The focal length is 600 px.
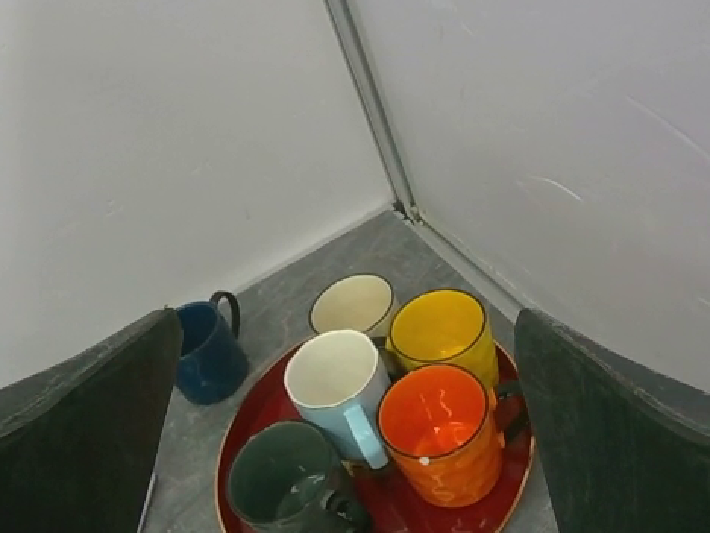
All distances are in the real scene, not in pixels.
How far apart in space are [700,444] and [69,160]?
0.735 metres

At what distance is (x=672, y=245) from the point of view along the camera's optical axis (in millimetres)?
397

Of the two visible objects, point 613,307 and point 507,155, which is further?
point 507,155

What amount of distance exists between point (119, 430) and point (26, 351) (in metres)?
0.771

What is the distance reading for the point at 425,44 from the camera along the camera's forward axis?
579mm

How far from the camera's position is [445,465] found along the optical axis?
440 mm

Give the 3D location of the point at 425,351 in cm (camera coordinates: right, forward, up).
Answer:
(6.6, 55.8, -7.9)

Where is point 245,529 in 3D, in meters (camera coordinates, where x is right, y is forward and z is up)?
(-0.098, 0.538, -0.234)

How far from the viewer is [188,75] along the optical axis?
694 mm

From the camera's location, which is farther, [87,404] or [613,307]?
[613,307]

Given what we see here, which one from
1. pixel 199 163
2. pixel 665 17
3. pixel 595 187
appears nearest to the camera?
pixel 665 17

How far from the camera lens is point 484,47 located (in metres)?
0.482

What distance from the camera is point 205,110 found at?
721 mm

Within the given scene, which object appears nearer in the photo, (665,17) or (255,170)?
(665,17)

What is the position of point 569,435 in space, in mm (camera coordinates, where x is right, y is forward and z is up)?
(41, 114, -32)

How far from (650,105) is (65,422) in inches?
14.21

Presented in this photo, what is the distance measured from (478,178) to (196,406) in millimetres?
405

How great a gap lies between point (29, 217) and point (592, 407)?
73.8cm

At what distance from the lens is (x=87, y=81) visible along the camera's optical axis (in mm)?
654

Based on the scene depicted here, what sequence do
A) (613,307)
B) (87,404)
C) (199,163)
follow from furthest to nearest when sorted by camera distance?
(199,163) > (613,307) > (87,404)

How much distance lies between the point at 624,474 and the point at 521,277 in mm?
583

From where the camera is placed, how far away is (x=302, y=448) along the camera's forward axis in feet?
1.684

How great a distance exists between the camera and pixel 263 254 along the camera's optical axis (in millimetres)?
848
